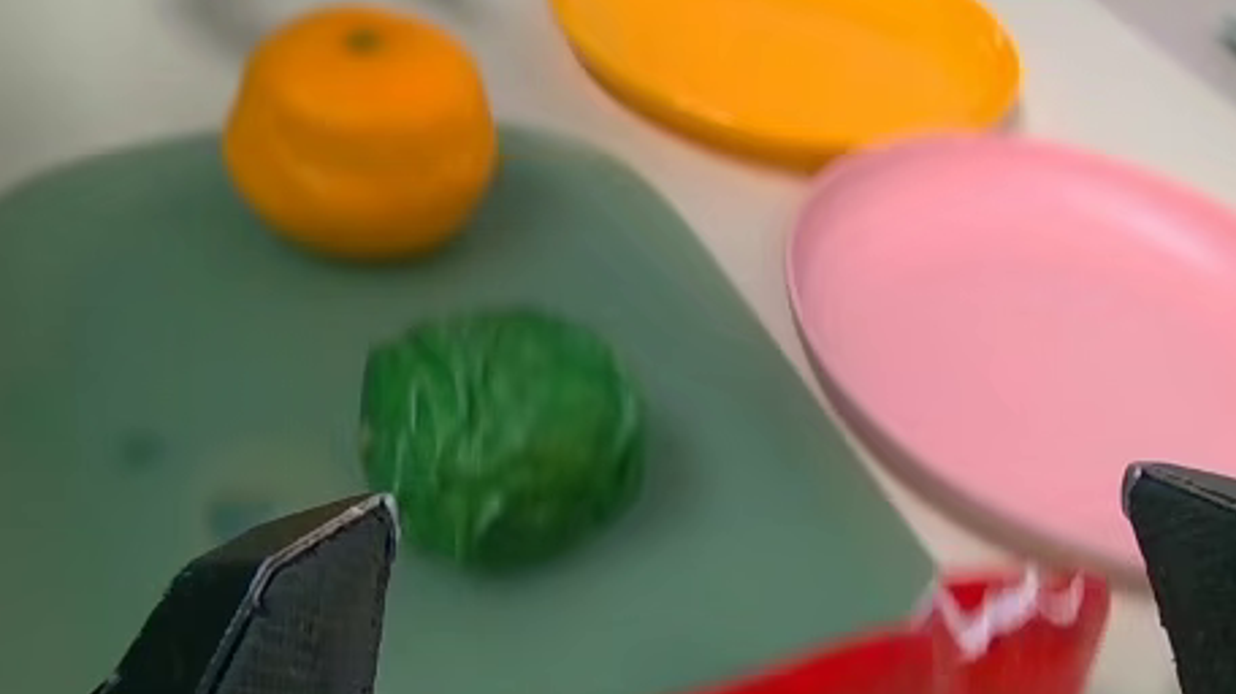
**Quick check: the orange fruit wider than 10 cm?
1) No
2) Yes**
1

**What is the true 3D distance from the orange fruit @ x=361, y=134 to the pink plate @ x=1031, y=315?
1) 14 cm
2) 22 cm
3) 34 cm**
2

